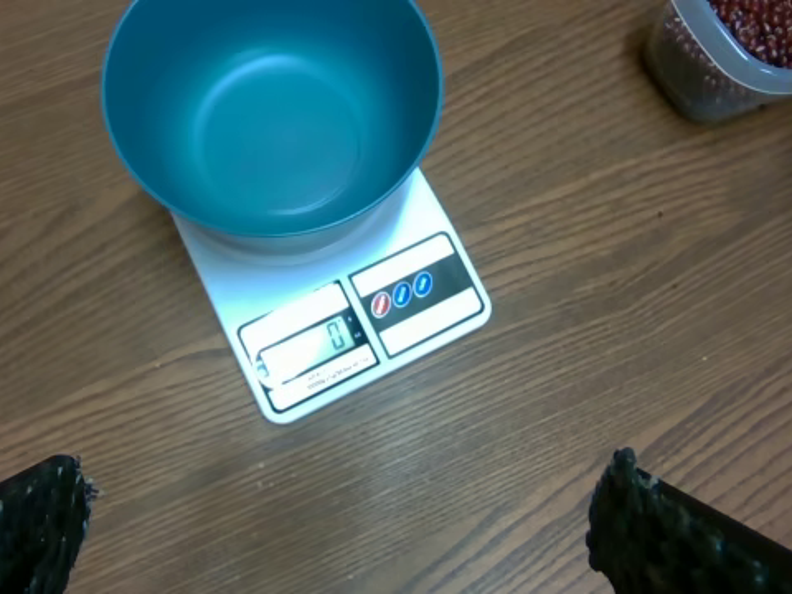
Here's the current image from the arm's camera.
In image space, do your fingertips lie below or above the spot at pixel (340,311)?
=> below
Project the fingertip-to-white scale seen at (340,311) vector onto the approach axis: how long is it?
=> 21.3 centimeters
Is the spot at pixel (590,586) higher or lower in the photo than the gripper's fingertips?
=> lower
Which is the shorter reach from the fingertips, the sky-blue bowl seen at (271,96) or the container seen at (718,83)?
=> the sky-blue bowl
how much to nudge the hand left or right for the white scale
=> 0.5 centimeters left
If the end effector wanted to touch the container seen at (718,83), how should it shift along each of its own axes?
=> 23.5 centimeters right, 4.7 centimeters up and 29.3 centimeters forward
